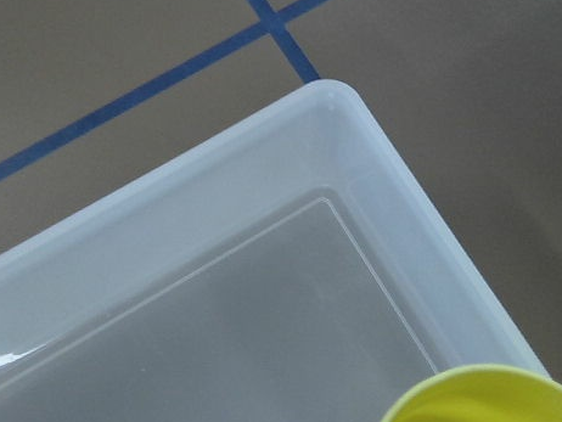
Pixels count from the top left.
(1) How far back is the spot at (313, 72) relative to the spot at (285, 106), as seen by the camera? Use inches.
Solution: About 4.5 inches
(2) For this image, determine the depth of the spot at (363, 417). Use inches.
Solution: About 10.8 inches
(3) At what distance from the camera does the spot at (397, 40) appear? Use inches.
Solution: About 12.9 inches
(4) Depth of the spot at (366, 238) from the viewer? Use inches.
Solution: About 11.6 inches
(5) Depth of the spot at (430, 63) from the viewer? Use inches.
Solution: About 12.7 inches
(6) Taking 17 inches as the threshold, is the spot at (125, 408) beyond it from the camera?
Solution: No
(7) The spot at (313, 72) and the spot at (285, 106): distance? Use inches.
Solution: About 4.8 inches
